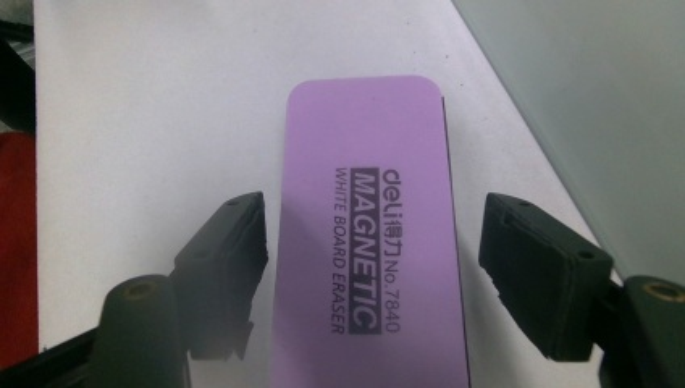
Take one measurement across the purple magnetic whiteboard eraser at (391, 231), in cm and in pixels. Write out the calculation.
Physical size ≈ 4.9 cm
Endpoints: (280, 231), (454, 231)
Apparent size = 454 - 280 = 174 px
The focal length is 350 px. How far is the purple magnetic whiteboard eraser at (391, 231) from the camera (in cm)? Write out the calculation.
Depth = focal length * physical size / apparent size = 350 * 4.9 / 174 = 9.9 cm
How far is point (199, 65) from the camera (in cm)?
15.7
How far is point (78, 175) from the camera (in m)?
0.143
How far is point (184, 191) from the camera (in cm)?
13.8
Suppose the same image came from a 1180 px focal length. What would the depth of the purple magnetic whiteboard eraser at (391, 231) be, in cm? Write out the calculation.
Depth = focal length * physical size / apparent size = 1180 * 4.9 / 174 = 33.2 cm
